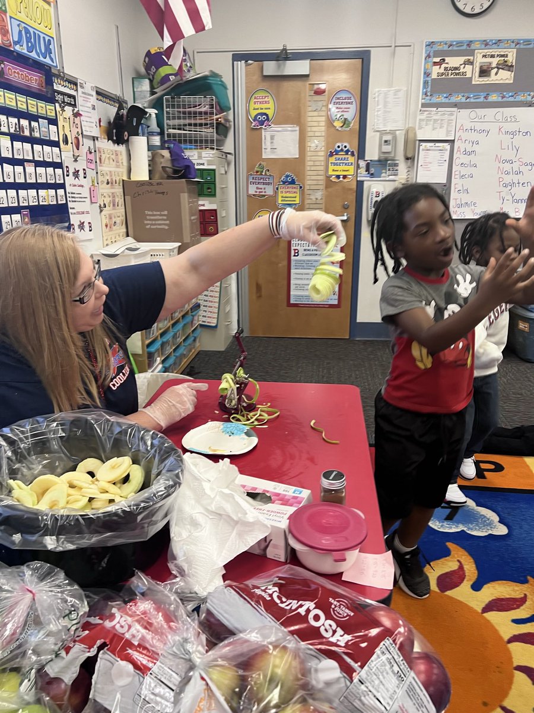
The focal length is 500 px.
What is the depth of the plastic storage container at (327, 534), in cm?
75.7
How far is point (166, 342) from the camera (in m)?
3.199
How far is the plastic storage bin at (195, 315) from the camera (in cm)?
389.3
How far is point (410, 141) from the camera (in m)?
3.826
